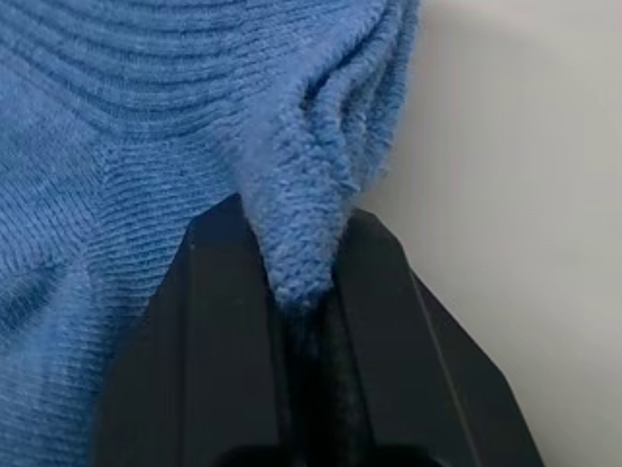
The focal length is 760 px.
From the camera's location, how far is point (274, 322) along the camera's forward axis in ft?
0.223

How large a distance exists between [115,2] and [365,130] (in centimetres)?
4.7

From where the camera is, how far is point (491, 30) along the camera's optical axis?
0.110 meters

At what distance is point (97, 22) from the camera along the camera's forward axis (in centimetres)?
10.8

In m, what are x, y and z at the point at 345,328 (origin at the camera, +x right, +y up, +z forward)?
(0.003, -0.008, 0.068)

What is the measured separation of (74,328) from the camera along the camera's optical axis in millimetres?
83

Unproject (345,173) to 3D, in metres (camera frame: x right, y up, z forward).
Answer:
(0.003, 0.006, 0.077)

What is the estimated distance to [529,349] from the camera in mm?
94

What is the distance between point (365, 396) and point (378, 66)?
4.1 centimetres

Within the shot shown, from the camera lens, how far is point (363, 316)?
0.226 ft

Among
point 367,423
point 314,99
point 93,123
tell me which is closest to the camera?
point 367,423

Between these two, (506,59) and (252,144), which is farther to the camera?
(506,59)

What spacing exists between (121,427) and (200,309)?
1.2 cm

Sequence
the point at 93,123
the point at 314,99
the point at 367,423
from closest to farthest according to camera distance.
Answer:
the point at 367,423
the point at 314,99
the point at 93,123

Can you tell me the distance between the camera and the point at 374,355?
66mm

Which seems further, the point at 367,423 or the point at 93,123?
the point at 93,123

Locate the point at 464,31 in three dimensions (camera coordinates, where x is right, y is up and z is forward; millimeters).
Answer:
(22, 29, 109)

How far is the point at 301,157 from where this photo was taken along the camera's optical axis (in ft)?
0.250

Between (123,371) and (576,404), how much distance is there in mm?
55

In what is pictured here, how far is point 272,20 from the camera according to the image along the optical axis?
0.324ft

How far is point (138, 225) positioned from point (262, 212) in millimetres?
27
